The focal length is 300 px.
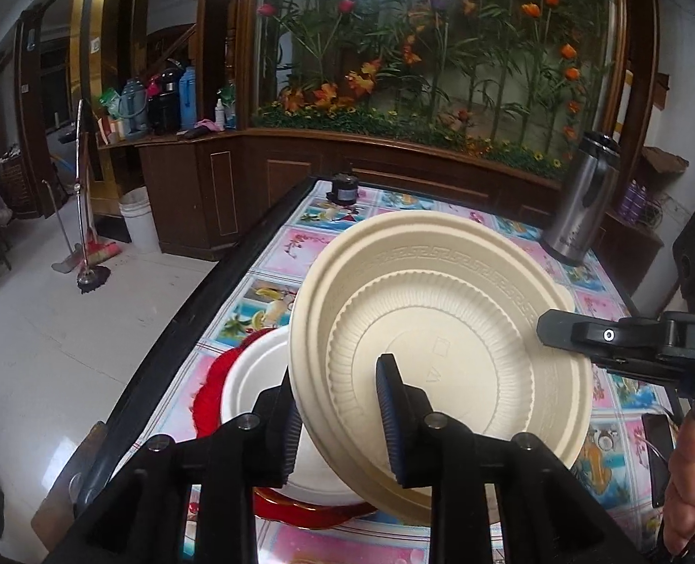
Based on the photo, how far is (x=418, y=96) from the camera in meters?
1.18

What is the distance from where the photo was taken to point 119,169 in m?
1.50

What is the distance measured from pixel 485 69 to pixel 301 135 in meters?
0.94

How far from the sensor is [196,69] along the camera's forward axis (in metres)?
1.12

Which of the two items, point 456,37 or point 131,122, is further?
point 131,122

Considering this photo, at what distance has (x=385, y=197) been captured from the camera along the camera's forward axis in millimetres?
704

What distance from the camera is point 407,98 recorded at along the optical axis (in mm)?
1198

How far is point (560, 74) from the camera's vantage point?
912 mm

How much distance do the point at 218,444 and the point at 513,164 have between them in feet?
5.14

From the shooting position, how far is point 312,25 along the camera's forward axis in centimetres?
102.4

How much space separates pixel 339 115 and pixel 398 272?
136.1cm

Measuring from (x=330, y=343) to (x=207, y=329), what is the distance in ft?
0.91

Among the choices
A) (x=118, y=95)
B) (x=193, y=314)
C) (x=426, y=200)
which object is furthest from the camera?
(x=118, y=95)

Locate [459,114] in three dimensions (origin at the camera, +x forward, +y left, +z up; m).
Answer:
(1.193, -0.526, 0.784)

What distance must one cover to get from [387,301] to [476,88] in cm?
142.8

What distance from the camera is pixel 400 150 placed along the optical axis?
1.27 metres

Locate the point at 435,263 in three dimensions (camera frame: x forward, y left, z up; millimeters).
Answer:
(165, -49, 10)

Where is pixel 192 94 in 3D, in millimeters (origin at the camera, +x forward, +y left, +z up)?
(1209, 808, 986)

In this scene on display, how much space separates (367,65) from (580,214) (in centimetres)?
108.6

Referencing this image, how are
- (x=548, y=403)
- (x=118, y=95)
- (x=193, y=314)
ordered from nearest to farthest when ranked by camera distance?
(x=548, y=403) < (x=193, y=314) < (x=118, y=95)

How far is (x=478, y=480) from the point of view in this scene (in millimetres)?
53

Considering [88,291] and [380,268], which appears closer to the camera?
[380,268]
